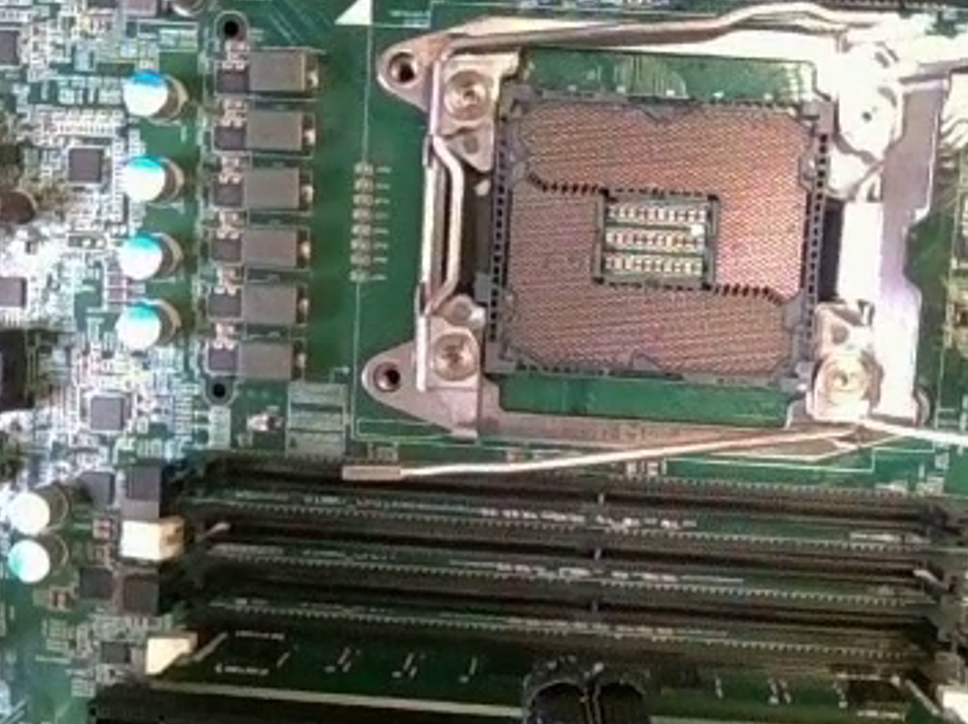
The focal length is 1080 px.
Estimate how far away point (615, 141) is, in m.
0.192
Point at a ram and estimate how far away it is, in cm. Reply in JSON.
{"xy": [733, 681], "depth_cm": 19.2}
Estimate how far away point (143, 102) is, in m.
0.190
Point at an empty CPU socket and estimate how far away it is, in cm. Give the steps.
Location: (654, 237)
Edge pixels: (494, 226), (815, 244)
Apparent span = √((815 − 494)² + (244 − 226)²) = 322 px
Actual span ≈ 5.7 cm
Depth = focal length × actual span ÷ apparent span = 1080 × 5.7 ÷ 322 = 19.1 cm
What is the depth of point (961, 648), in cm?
18.8
